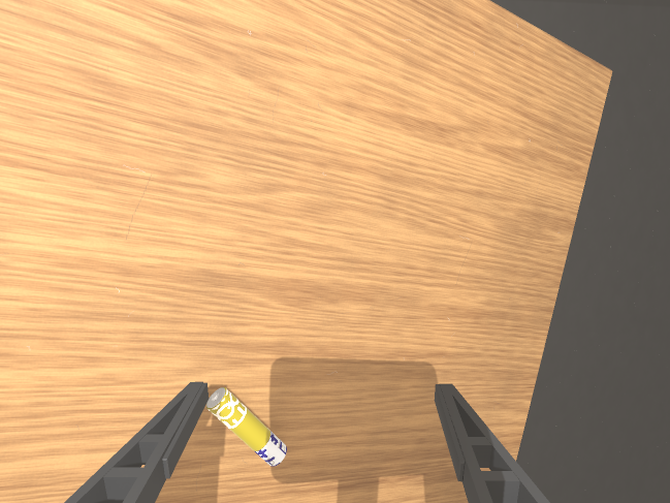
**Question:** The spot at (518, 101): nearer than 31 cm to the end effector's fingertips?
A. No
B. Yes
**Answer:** B. Yes

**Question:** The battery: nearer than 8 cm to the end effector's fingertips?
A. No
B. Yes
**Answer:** B. Yes

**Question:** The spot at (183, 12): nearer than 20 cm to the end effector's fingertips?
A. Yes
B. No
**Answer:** A. Yes

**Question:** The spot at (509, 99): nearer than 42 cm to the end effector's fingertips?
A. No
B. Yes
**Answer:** B. Yes

